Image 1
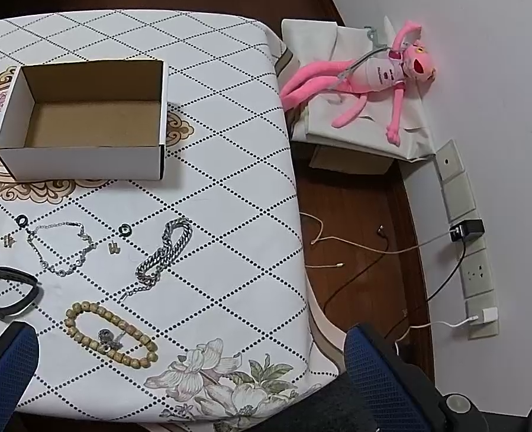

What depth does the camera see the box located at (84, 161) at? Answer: about 13.0 inches
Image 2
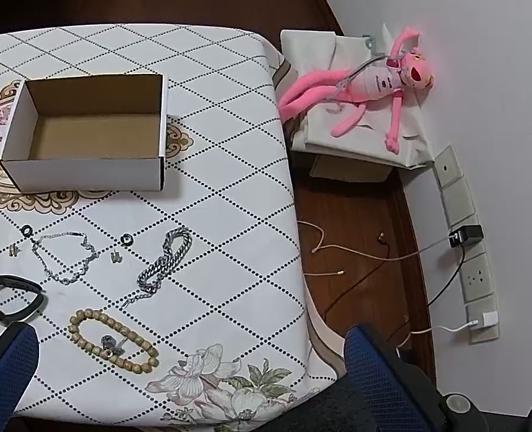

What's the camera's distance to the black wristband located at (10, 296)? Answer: about 12.2 inches
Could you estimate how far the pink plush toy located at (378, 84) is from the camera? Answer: about 33.5 inches
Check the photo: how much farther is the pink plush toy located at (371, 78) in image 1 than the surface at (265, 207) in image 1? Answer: about 17.1 inches
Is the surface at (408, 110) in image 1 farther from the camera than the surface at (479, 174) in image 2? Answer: yep
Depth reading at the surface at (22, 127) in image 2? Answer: about 13.8 inches
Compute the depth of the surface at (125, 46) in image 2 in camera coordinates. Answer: about 19.2 inches
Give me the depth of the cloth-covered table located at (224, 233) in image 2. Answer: about 16.0 inches
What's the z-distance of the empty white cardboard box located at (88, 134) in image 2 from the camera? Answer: about 16.0 inches
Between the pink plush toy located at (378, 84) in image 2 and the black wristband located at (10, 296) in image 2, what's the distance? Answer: about 34.7 inches
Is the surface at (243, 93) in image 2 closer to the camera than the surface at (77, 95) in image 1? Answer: nope
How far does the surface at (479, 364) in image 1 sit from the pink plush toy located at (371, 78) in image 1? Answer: about 27.8 inches
